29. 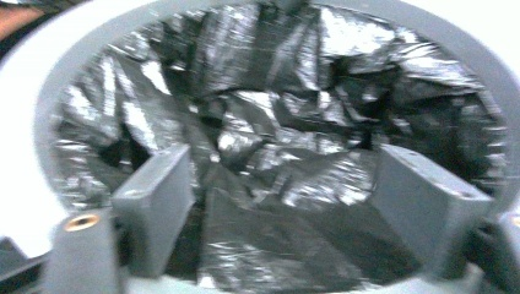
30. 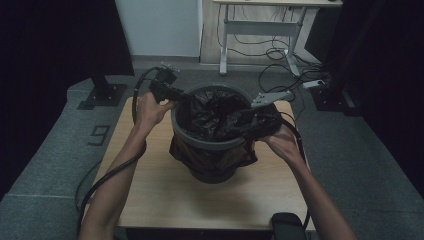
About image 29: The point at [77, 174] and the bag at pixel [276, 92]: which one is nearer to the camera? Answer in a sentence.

That's the point at [77, 174].

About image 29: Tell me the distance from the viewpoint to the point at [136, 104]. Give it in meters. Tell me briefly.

Close to 0.17 m.

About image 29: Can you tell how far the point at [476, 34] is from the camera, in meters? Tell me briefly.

Maybe 0.15 m.

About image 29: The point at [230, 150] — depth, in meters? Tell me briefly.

About 0.22 m.

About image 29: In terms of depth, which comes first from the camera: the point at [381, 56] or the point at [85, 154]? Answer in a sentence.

The point at [85, 154] is closest.

